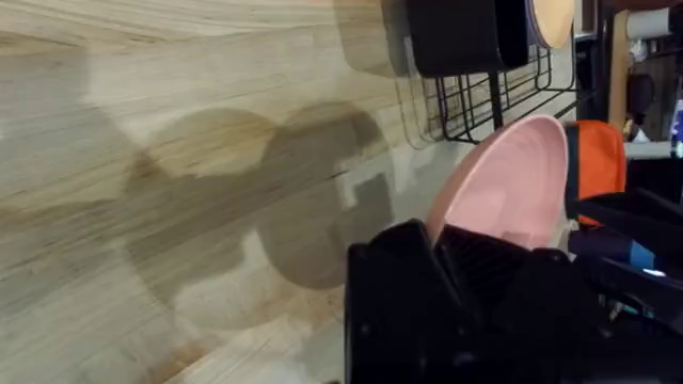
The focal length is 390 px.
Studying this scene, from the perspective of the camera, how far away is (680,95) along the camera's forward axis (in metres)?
1.66

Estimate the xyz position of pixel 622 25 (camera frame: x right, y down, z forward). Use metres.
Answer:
(1.174, -0.706, 1.605)

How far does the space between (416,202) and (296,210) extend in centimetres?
18.5

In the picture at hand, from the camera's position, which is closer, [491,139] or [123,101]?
[491,139]

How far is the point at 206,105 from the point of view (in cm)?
28.8

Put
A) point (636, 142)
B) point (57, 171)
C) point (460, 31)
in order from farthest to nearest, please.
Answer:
point (636, 142) → point (460, 31) → point (57, 171)

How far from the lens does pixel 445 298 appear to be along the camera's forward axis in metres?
0.14

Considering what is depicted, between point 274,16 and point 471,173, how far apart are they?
8.87 inches

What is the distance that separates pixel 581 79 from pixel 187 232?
5.676 ft

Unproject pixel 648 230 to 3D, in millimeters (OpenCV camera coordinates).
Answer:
(253, 29, 317)

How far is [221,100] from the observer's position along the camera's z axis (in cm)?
29.5

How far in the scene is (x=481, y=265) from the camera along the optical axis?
16.4cm

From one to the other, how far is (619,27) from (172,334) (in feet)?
6.46

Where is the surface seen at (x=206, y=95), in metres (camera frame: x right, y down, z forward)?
(-0.097, -0.074, 0.287)

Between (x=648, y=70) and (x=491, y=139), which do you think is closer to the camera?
(x=491, y=139)

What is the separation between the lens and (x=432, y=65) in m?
0.39

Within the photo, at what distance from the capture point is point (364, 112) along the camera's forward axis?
0.40 metres

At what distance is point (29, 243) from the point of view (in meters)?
0.22

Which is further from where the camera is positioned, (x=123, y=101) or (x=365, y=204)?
(x=365, y=204)

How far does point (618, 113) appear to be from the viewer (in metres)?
1.64

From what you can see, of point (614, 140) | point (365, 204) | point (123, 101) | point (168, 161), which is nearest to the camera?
point (123, 101)

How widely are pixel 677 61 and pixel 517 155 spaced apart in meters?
2.02

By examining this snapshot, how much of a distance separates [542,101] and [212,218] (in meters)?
0.68
